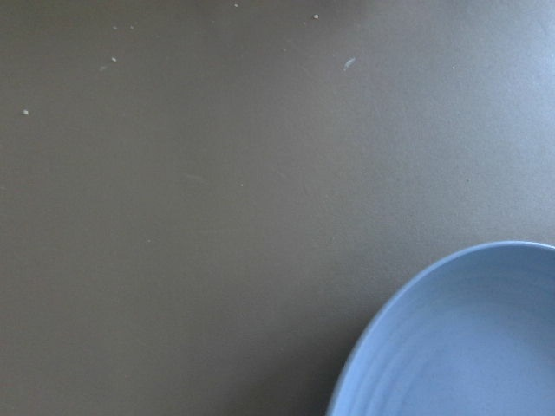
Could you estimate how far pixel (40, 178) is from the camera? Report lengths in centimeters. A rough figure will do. 18 cm.
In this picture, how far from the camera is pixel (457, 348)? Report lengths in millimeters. 206 mm.
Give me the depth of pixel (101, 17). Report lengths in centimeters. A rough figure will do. 21 cm.
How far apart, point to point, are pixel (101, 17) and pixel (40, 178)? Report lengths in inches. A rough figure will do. 4 in.
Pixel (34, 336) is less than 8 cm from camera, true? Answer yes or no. No.
